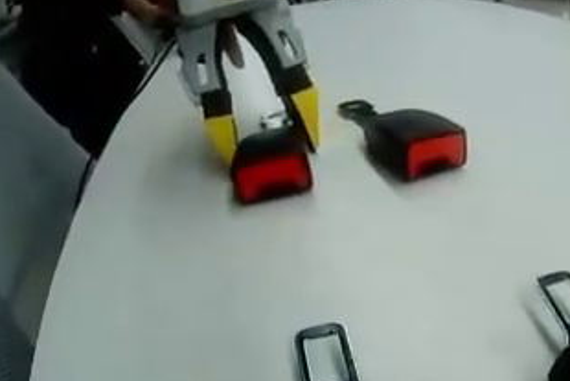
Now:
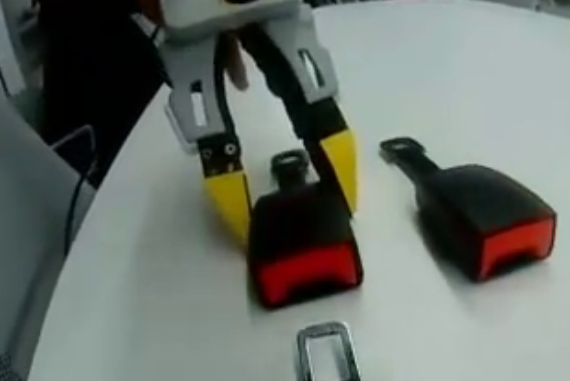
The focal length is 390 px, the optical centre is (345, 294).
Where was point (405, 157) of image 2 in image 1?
[358, 112]
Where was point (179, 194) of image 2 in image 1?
[176, 144]
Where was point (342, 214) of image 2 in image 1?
[306, 146]
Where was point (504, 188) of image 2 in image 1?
[427, 118]
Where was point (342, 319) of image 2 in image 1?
[307, 210]
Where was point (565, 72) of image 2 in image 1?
[508, 50]
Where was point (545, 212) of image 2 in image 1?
[455, 129]
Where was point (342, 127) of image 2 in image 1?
[309, 85]
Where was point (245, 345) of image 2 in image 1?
[233, 232]
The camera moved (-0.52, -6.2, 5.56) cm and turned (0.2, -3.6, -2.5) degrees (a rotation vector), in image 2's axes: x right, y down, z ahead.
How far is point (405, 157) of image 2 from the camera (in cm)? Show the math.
In image 1: (358, 112)
Lens distortion: too large to triangulate
Depth by eye ≈ 26.2 cm
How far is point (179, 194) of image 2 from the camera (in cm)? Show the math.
In image 1: (176, 144)
Lens distortion: too large to triangulate
Depth by eye ≈ 28.6 cm
